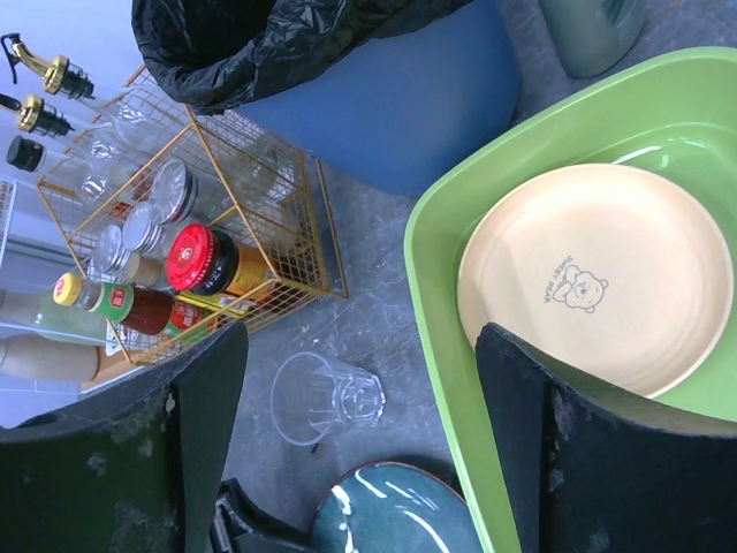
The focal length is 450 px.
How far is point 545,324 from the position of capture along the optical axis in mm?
381

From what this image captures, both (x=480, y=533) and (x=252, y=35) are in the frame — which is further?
(x=252, y=35)

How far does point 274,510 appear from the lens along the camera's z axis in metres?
0.512

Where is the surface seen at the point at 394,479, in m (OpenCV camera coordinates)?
(0.026, 0.188, 0.416)

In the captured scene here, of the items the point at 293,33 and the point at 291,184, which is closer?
the point at 293,33

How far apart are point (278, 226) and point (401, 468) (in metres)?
0.270

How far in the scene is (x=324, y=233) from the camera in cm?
56.9

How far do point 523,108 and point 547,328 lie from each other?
0.223 metres

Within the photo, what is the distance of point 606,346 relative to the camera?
1.149ft

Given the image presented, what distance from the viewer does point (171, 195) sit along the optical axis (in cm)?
43.3

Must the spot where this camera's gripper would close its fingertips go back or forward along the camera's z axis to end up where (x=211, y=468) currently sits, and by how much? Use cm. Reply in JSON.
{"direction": "back", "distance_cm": 3.4}

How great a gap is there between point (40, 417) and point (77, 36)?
2.114 ft

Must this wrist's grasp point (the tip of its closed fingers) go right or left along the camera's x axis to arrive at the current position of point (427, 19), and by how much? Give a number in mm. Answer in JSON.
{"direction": "right", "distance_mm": 38}

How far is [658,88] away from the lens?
31.5 cm

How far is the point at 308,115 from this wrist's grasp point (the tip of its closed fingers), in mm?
220

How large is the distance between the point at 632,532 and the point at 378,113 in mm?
307

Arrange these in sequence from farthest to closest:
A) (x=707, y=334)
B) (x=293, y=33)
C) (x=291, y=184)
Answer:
1. (x=291, y=184)
2. (x=707, y=334)
3. (x=293, y=33)

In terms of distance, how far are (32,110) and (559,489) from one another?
501mm

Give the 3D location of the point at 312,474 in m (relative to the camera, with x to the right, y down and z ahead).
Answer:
(-0.059, 0.217, 0.494)

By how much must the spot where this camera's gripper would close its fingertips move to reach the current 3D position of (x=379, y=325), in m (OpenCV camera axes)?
(0.016, 0.034, 0.341)

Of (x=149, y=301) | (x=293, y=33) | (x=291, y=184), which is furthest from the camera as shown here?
(x=291, y=184)

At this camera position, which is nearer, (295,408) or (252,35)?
(252,35)

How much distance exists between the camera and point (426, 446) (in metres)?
0.426

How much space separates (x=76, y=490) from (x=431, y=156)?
1.227 ft

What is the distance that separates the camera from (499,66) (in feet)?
1.203

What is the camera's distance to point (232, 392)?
0.133 metres

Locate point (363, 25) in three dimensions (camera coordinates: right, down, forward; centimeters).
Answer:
(-0.2, -13.5, 24.1)
